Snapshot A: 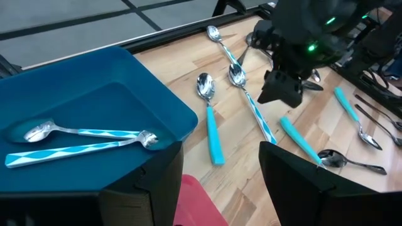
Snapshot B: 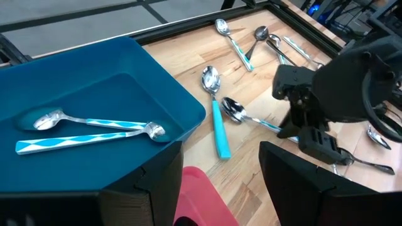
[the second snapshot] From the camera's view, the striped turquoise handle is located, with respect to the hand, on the left.
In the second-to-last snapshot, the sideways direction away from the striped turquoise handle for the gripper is left.
